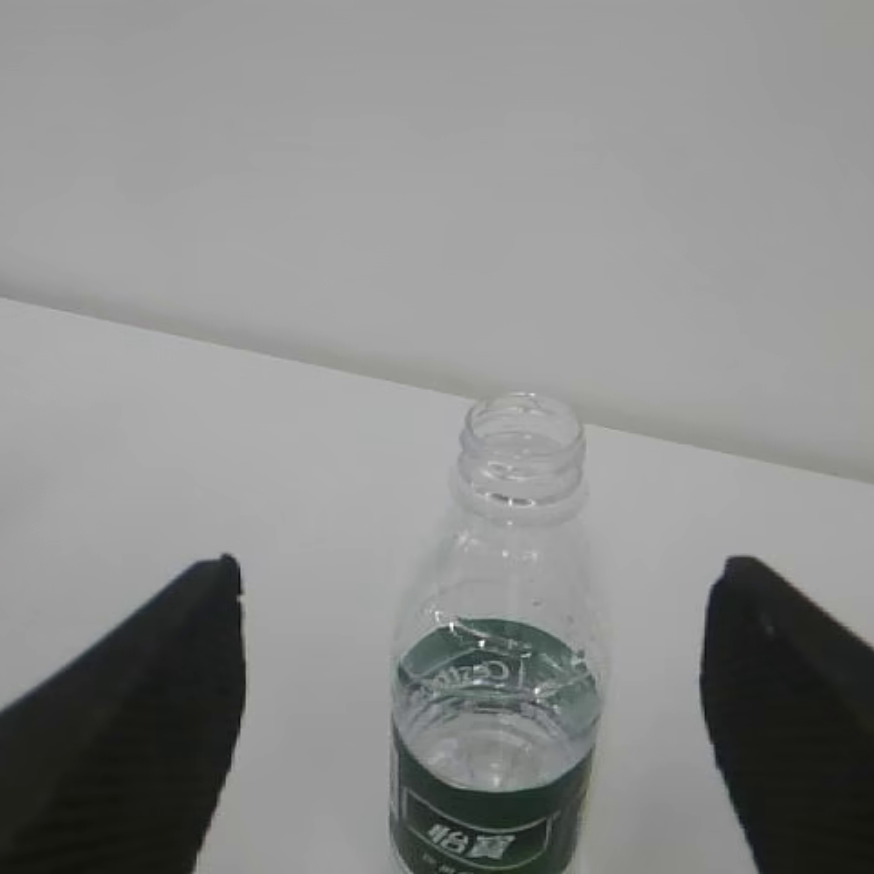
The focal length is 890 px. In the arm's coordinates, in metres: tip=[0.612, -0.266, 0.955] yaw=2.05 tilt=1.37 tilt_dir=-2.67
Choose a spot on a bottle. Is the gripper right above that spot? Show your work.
Bottle: at (501, 676)
Going straight down, the gripper lands: below the picture
Offset right in the picture ~ 0.018 m
Offset up in the picture ~ 0.063 m
Picture right, in the arm's axes = (cos(yaw), sin(yaw)) = (cos(2.05), sin(2.05)) = (-0.461, 0.887)
Picture up, in the arm's axes = (-sin(yaw), cos(yaw)) = (-0.887, -0.461)
Move = offset right * picture right + offset up * picture up = 0.018 * (-0.461, 0.887) + 0.063 * (-0.887, -0.461) = (-0.064, -0.013) m
New position = tip + move = (0.612, -0.266) + (-0.064, -0.013) = (0.548, -0.279) m
Distance to move = sqrt((-0.064)**2 + (-0.013)**2) = 0.065 m
Lined up (within 0.02 m)? 0.065 >= 0.02, so no
